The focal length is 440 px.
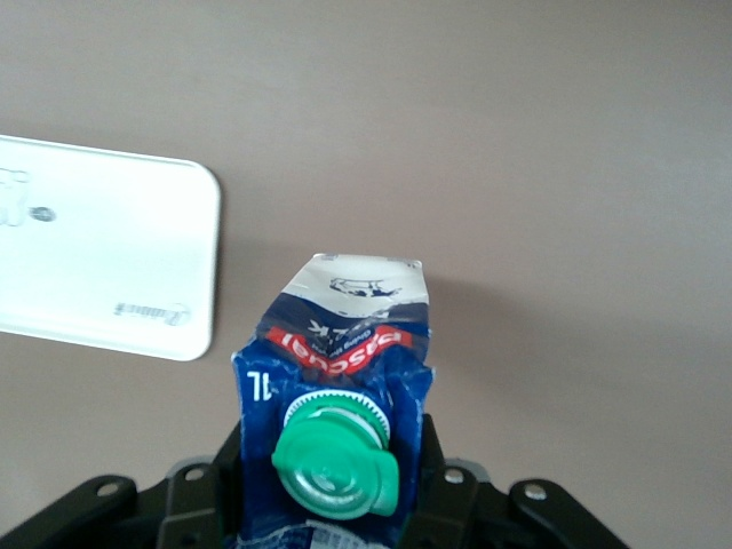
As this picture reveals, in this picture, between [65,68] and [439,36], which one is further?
[65,68]

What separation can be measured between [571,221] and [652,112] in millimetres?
121

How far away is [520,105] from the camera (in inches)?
16.51

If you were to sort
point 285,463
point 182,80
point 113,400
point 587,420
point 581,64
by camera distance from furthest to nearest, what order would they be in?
point 113,400 → point 587,420 → point 182,80 → point 581,64 → point 285,463

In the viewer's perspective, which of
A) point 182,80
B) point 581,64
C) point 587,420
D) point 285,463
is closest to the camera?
point 285,463

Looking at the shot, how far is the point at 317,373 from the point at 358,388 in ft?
0.042

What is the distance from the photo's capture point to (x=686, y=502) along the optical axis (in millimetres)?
494

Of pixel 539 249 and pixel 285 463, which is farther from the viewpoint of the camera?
pixel 539 249

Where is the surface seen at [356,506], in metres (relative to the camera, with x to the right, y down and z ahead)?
(-0.003, 0.060, 0.115)

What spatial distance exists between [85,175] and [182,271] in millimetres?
144

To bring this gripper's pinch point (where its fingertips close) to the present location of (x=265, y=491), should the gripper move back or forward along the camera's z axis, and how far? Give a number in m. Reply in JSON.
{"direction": "back", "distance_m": 0.039}

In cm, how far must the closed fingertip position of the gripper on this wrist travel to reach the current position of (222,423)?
41.0

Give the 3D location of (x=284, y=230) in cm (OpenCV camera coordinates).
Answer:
(-8.9, -4.8, 46.5)

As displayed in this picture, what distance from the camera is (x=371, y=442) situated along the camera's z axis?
0.115 meters

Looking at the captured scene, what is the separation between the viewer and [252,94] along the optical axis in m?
0.438

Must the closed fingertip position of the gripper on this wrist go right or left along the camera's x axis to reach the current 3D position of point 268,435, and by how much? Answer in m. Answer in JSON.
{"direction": "left", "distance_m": 0.018}

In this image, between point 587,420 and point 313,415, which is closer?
point 313,415

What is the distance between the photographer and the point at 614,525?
0.508m

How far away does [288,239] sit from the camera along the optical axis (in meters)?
0.467

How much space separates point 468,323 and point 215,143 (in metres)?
0.322

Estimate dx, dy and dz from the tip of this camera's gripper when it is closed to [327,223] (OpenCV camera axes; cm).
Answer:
(-3.2, -11.4, 29.6)

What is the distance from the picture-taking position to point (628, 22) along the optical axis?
0.396 meters

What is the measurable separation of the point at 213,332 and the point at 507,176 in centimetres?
35.6

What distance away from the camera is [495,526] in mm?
103

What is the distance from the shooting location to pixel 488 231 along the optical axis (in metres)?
0.448

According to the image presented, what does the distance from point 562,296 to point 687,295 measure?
0.124 metres

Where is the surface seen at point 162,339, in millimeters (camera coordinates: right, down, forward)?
(-234, 71, 501)
